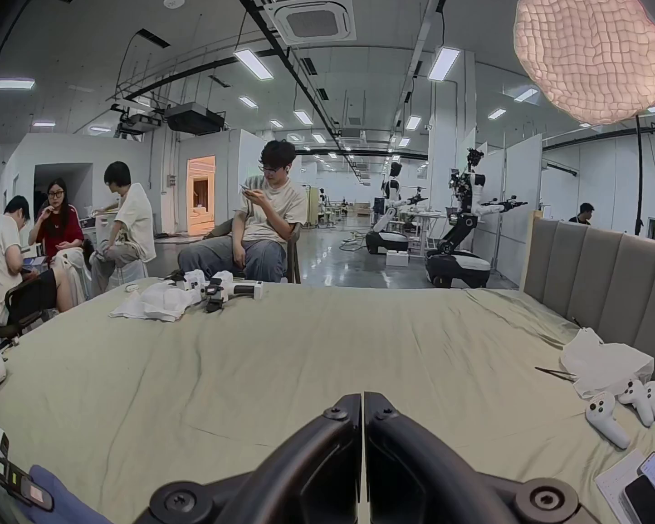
Which is the more distant of point 444,136 and point 501,247? That would be point 444,136.
Of point 164,400 and point 519,157, which sits deeper in the scene? Point 519,157 is the more distant one.
From this vantage point, how far off is point 246,329? Use meters. Round it. Point 246,329 sits about 0.7 m away.
Along the viewing direction, how far away is point 483,252? Use meters. Round it. Roughly 3.5 m.
Give me the range from the camera to point 319,127. Use meters. Round it. Roughly 7.5 m from the viewpoint.
How far off is point 246,329 from point 483,252? Use meters. Round it. Estimated: 3.8 m.
Point 519,157 from point 319,127, distance? Use meters. Round it. ~6.5 m
